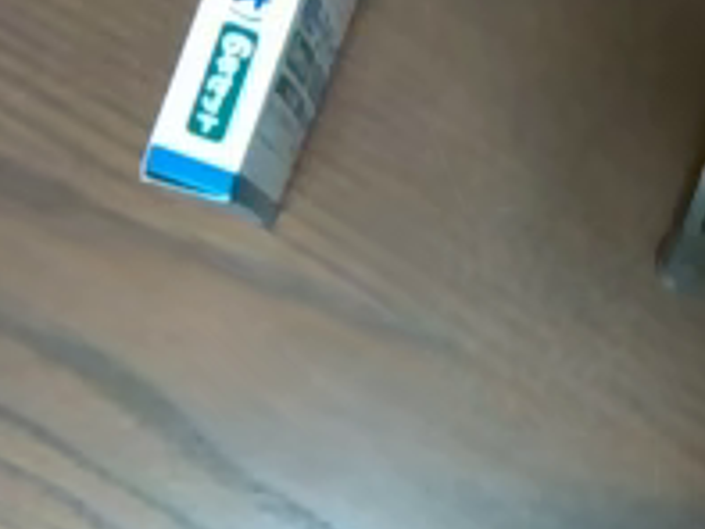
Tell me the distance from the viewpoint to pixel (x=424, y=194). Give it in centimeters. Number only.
36.3
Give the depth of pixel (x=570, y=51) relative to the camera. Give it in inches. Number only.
14.2
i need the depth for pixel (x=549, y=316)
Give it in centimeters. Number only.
35.5
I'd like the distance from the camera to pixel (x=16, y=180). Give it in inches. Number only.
14.9
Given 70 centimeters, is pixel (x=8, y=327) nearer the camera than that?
yes
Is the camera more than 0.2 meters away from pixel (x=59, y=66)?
yes
